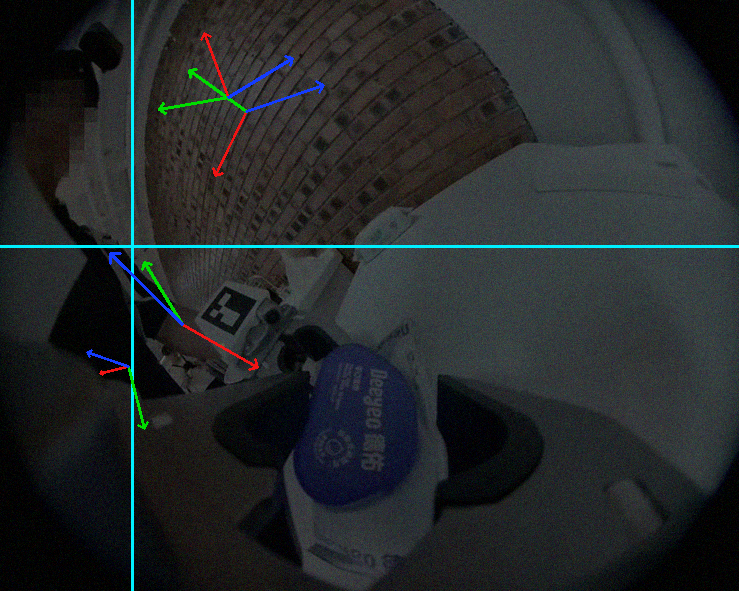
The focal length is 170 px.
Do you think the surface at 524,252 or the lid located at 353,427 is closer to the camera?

The lid located at 353,427

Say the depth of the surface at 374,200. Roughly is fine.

576 millimetres

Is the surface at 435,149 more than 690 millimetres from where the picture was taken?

No

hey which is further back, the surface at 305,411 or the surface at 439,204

The surface at 439,204

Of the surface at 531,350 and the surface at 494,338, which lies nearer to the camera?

The surface at 531,350

